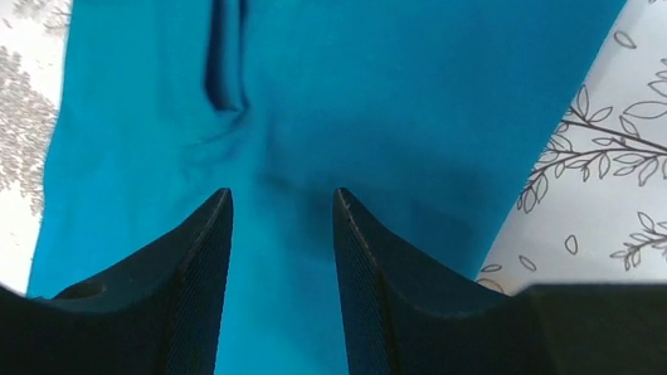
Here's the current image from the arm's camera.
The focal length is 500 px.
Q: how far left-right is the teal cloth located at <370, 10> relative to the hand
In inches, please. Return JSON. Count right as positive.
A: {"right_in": 1.0}
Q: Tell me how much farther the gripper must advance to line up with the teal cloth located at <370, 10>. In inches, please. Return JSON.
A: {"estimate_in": 1.6}
